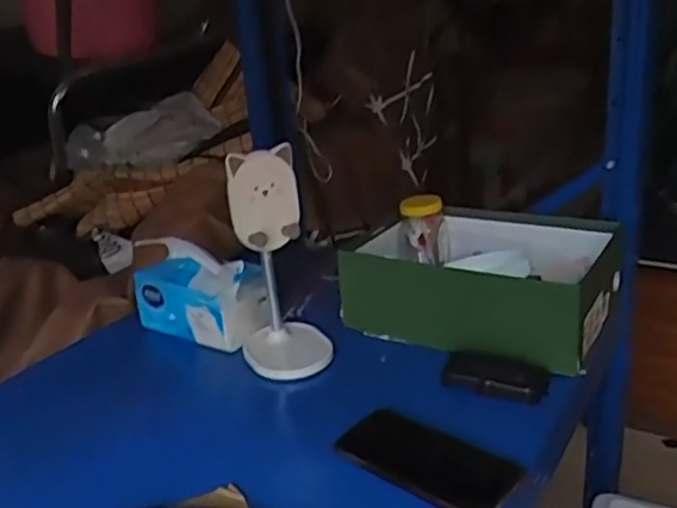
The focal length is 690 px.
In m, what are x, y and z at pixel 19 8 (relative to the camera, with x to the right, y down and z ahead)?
(-0.703, -0.540, 1.524)

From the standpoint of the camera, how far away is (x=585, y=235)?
0.853 m

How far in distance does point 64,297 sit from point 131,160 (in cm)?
36.9

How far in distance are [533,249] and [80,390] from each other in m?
0.628

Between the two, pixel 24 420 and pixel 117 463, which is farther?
pixel 24 420

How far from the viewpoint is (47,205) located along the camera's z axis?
142.2cm

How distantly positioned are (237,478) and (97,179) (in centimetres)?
86.4

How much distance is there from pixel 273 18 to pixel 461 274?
63.6cm

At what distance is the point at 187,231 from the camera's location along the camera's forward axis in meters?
1.118

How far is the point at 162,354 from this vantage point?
907 mm

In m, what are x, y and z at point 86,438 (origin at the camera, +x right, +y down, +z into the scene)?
(-0.309, 0.226, 0.847)

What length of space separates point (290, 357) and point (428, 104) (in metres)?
1.429

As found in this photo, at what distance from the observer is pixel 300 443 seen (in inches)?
30.05

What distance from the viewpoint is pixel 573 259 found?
34.81 inches

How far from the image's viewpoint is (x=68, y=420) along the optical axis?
34.61 inches

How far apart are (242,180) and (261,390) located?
24.2 centimetres

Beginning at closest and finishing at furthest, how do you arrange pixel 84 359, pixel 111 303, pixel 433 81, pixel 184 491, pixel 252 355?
pixel 184 491
pixel 252 355
pixel 84 359
pixel 111 303
pixel 433 81

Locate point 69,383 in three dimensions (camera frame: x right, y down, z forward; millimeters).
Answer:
(-370, 178, 953)

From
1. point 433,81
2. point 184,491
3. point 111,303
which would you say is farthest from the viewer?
point 433,81

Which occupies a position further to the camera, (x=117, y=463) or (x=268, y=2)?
(x=268, y=2)

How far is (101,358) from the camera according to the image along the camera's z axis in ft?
3.180

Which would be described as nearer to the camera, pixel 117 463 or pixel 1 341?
pixel 117 463

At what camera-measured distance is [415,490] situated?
591mm
